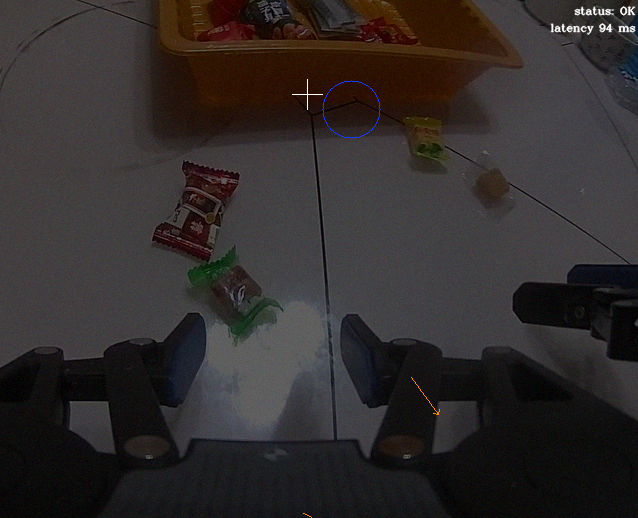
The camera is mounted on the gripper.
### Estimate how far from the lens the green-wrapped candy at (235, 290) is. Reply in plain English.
I'd estimate 8.5 inches.

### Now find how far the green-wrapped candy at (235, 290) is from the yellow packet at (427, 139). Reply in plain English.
Roughly 7.2 inches.

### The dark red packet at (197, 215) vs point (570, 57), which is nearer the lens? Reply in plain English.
Closer: the dark red packet at (197, 215)

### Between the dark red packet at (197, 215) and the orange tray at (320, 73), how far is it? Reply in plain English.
approx 5.3 inches

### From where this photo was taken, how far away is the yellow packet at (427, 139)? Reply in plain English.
About 12.0 inches.

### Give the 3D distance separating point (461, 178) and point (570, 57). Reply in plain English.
Roughly 14.3 inches.

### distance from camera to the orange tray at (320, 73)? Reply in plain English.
The orange tray at (320, 73) sits about 11.2 inches away.

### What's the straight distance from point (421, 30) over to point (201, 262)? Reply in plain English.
Just about 12.7 inches.

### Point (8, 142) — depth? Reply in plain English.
The camera is 9.4 inches from point (8, 142).

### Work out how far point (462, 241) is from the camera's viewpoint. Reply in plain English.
That's 11.2 inches.

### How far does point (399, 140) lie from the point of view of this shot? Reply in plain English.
It's roughly 12.4 inches from the lens.

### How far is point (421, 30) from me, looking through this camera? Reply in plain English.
Looks like 15.1 inches.

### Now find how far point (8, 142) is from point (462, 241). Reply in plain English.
Best guess: 12.8 inches.

